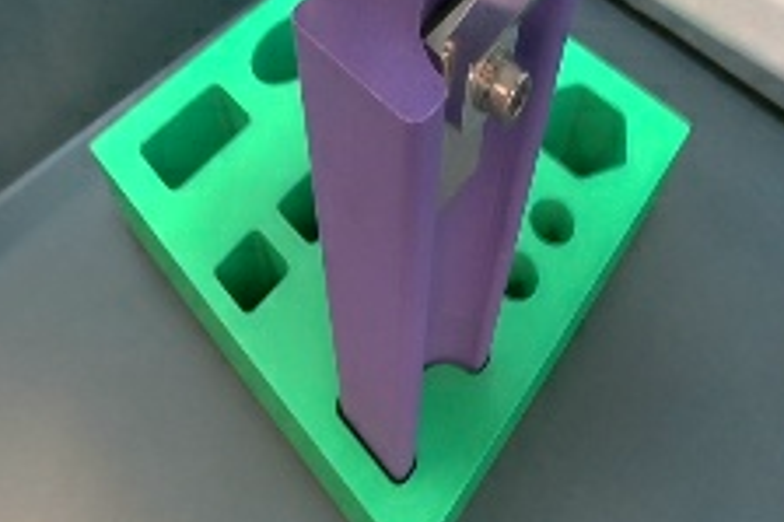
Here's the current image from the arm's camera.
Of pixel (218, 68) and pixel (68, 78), pixel (218, 68) is higher.
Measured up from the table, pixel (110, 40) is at 0.027 m.
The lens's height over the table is 0.263 m.
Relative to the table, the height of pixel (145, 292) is 0.000 m.
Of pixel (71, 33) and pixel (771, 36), pixel (771, 36) is higher.
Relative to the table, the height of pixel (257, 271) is 0.026 m.
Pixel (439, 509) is 0.049 m above the table.
